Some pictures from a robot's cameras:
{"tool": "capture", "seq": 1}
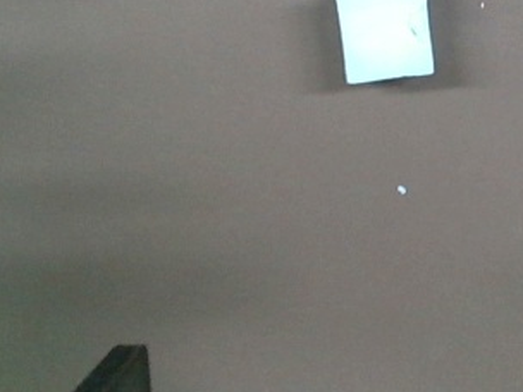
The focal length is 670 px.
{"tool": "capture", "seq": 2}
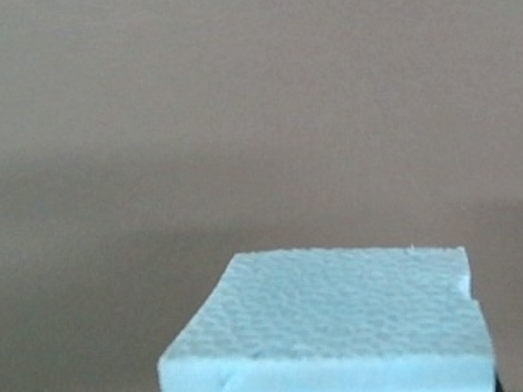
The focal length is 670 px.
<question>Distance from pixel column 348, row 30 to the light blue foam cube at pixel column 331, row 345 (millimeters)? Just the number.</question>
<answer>179</answer>
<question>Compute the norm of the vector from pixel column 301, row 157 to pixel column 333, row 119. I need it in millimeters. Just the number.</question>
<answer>23</answer>
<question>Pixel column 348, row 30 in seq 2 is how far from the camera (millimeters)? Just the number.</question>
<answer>283</answer>
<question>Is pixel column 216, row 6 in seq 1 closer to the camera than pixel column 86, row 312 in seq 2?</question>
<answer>No.</answer>
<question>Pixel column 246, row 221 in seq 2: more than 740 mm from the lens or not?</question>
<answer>No.</answer>
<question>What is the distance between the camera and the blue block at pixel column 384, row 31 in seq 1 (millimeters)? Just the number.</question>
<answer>406</answer>
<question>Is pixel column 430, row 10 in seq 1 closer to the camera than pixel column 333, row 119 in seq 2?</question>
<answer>No.</answer>
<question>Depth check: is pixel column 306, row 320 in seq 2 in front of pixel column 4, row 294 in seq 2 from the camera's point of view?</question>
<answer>Yes.</answer>
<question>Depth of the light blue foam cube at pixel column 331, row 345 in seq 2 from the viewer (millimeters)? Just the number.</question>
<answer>138</answer>
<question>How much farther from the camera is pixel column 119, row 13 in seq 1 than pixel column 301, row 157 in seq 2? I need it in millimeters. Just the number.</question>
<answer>194</answer>
